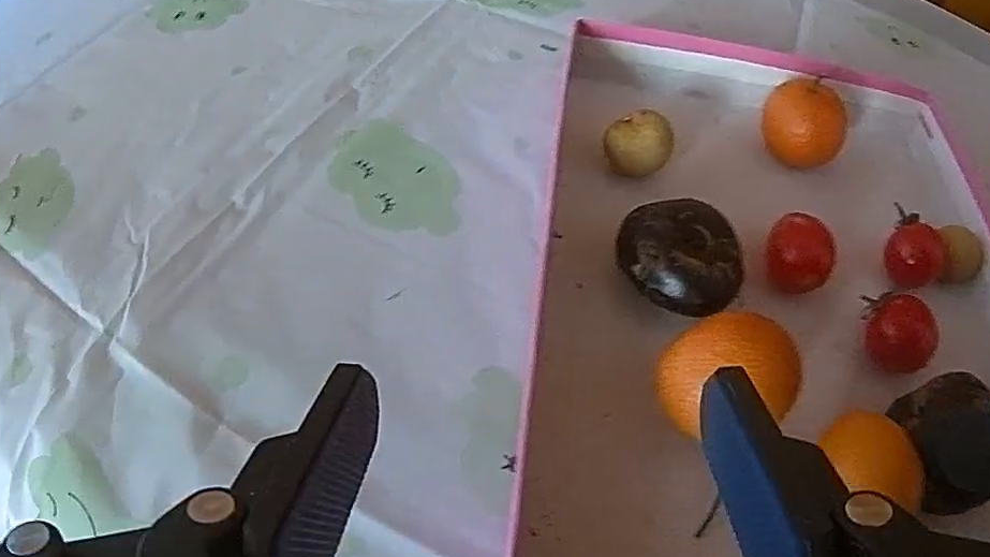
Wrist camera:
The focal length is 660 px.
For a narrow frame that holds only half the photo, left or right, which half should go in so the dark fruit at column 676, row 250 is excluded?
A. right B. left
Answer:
B.
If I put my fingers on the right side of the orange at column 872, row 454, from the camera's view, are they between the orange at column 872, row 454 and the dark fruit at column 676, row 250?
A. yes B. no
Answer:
B.
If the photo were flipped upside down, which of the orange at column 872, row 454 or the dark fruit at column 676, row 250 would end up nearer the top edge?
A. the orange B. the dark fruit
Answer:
A.
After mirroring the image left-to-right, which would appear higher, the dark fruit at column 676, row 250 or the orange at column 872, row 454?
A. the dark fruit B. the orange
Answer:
A.
